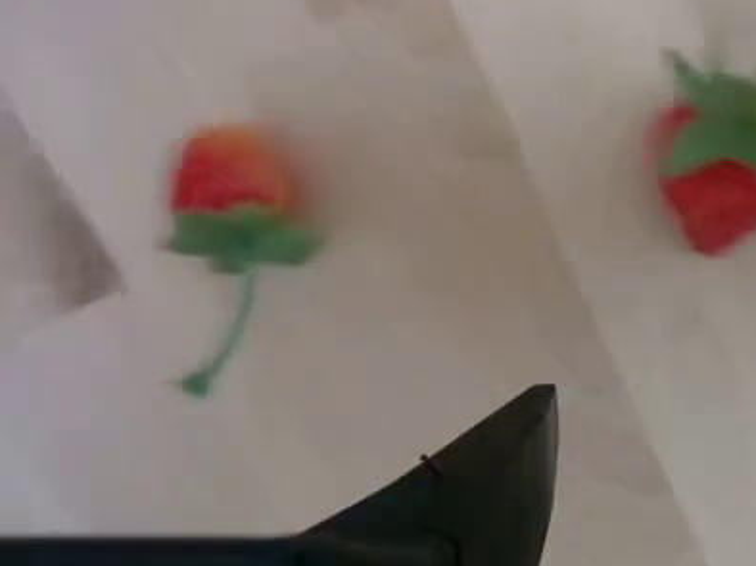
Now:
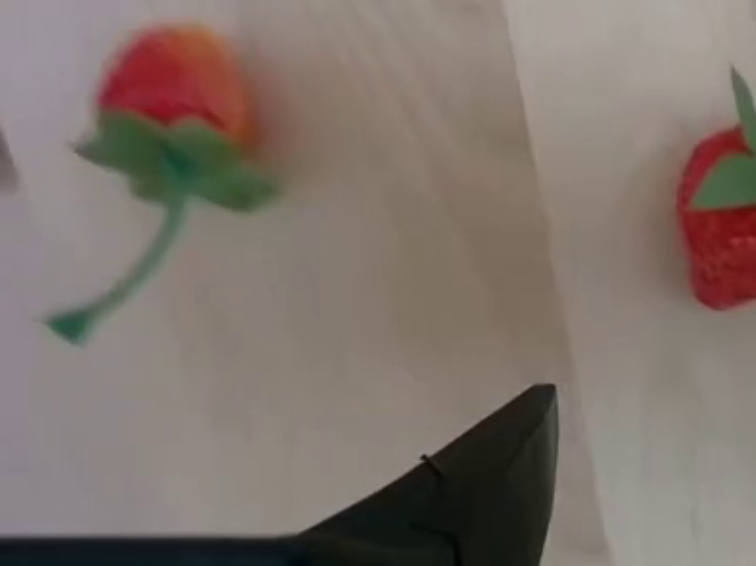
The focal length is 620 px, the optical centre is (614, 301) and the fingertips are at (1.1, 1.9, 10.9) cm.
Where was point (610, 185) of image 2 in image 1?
[596, 164]
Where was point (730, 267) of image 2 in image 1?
[710, 218]
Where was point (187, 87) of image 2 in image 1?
[235, 177]
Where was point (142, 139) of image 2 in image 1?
[211, 226]
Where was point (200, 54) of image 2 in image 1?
[240, 147]
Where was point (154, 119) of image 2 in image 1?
[215, 209]
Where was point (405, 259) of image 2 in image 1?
[440, 273]
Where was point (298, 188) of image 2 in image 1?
[340, 235]
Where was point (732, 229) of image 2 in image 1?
[700, 186]
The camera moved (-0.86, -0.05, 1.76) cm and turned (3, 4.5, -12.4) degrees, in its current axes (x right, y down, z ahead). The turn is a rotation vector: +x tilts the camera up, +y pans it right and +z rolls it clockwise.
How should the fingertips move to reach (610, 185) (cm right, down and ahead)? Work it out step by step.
Same point in image 1: (596, 164)
Lens distortion: small
With the camera's turn undone = (596, 164) rotated by (-3, -4.5, 12.4) degrees = (574, 191)
Disparity in x = 574 - 610 = -36 px
Pixels from centre = 574 - 614 = -40 px
Depth = (focal length · move right - pixels from centre · move ahead) / disparity = (620 · (-0.86) - (-40) · 1.76) / (-36) = (-533.2 - (-70.4)) / (-36) = -462.8 / (-36) = 12.9 cm
Right of the camera = (x - centre x) · depth / focal length = (610 - 614) · 12.9 / 620 = -0.1 cm
Down from the camera = (y - centre y) · depth / focal length = (185 - 301) · 12.9 / 620 = -2.4 cm
From the fingertips = (right, down, depth) - fingertips = (-0.1, -2.4, 12.9) - (1.1, 1.9, 10.9) = (-1.2, -4.3, 2.0) cm
If I closed now, would that point be between the fingertips? no
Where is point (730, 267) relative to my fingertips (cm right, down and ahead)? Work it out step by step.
Same point in image 1: (710, 218)
Lens distortion: small
With the camera's turn undone = (710, 218) rotated by (-3, -4.5, 12.4) degrees = (672, 268)
Disparity in x = 672 - 730 = -58 px
Pixels from centre = 672 - 614 = 58 px
Depth = (focal length · move right - pixels from centre · move ahead) / disparity = (620 · (-0.86) - 58 · 1.76) / (-58) = (-533.2 - 102.08) / (-58) = -635.28 / (-58) = 11.0 cm
Right of the camera = (x - centre x) · depth / focal length = (730 - 614) · 11.0 / 620 = 2.1 cm
Down from the camera = (y - centre y) · depth / focal length = (267 - 301) · 11.0 / 620 = -0.6 cm
From the fingertips = (right, down, depth) - fingertips = (2.1, -0.6, 11.0) - (1.1, 1.9, 10.9) = (1.0, -2.5, 0.1) cm
If I closed now, would that point be between the fingertips? no
